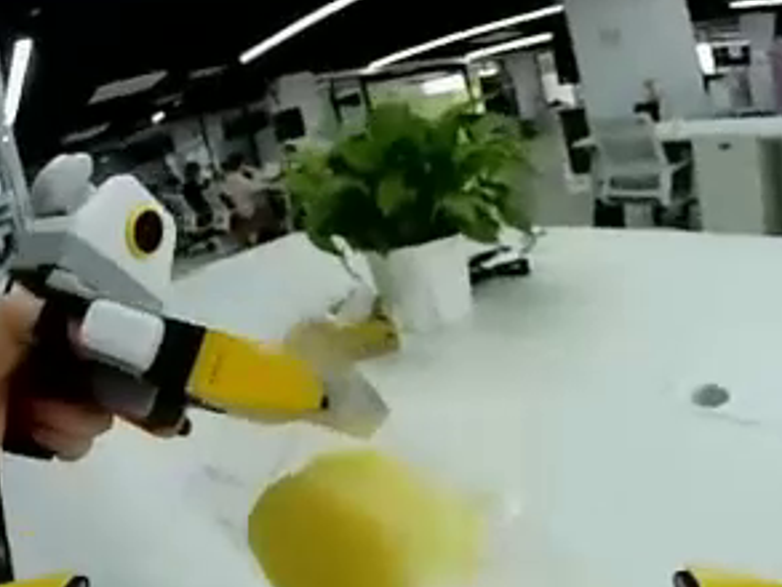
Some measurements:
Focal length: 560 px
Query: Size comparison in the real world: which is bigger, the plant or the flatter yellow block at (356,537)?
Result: plant
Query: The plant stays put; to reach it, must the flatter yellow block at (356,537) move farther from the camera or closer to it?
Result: farther
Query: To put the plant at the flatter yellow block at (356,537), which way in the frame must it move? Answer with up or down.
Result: down
